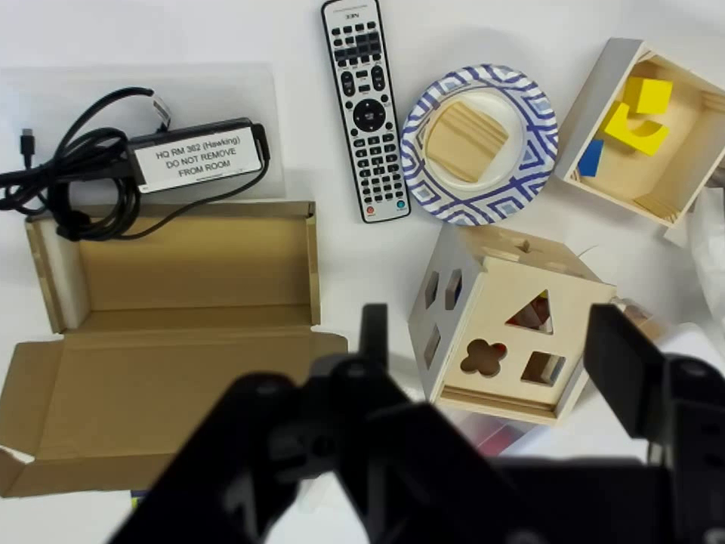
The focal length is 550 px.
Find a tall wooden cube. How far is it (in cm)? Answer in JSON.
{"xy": [495, 302], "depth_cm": 49.8}
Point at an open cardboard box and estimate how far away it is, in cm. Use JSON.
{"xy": [200, 394], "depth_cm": 51.6}
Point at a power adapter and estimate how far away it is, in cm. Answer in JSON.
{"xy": [197, 158], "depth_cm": 47.1}
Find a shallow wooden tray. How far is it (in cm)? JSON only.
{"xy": [590, 113], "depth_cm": 51.9}
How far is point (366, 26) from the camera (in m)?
0.486
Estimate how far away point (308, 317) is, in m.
0.589
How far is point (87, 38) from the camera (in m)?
0.482
